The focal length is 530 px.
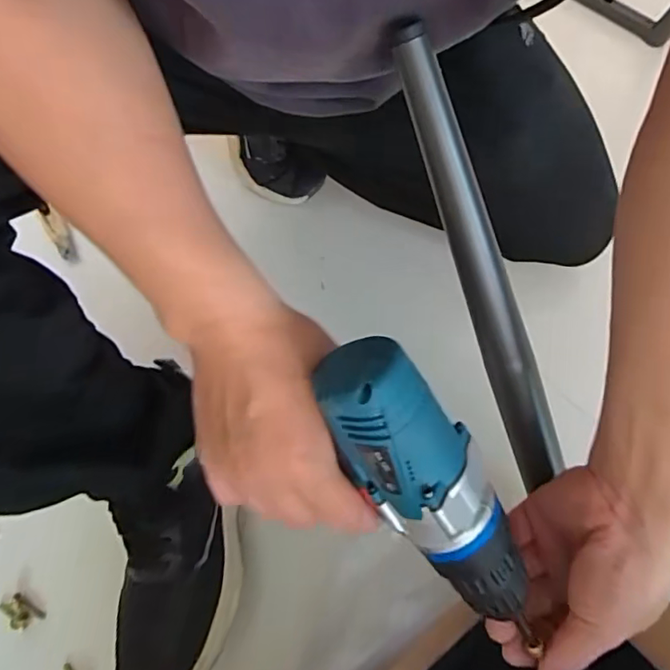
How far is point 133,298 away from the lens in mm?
763

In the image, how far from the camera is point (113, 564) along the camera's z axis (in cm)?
59.5

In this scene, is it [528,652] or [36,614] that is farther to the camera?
[36,614]

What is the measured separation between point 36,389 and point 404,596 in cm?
31.3

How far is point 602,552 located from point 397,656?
202 mm

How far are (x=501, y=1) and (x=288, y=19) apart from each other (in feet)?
0.312

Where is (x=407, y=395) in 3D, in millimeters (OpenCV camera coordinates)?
(34, 26, 253)

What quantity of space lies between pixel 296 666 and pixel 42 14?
0.487m

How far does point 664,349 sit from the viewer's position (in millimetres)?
254

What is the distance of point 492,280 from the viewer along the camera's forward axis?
0.301 metres

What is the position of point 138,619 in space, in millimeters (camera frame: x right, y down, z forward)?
(-163, 234, 496)

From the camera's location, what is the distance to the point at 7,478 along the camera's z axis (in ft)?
1.135

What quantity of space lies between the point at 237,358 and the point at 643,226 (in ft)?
0.706

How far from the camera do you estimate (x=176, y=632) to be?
1.582 ft

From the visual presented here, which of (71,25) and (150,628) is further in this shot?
(150,628)

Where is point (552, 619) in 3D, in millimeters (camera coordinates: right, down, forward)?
(135, 171, 346)

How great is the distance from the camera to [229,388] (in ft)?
0.928

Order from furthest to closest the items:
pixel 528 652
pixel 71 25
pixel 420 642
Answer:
pixel 420 642, pixel 528 652, pixel 71 25

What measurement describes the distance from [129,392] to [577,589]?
13.52 inches

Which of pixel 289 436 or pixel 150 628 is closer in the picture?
pixel 289 436

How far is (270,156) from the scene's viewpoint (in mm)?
653

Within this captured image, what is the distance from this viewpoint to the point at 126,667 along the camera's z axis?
480mm

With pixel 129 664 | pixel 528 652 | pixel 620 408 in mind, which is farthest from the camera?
pixel 129 664
